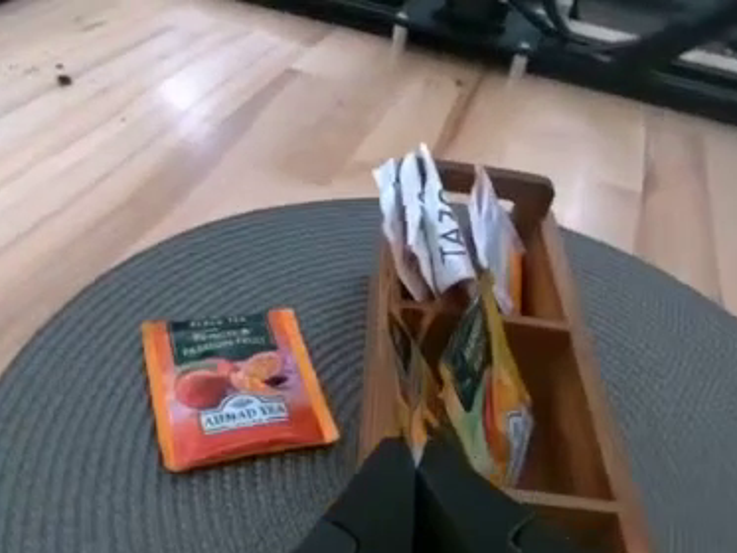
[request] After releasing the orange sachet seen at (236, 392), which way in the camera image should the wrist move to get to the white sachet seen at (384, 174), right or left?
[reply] right
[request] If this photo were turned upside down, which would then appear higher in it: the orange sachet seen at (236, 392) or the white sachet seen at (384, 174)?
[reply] the orange sachet
